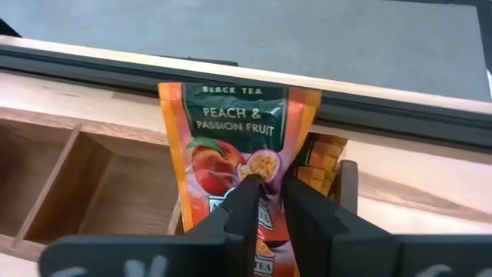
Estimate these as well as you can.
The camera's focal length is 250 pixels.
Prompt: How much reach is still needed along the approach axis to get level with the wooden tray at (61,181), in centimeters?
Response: 3.1 cm more.

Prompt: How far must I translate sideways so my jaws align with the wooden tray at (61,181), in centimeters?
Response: Close to 11.8 cm to the left.

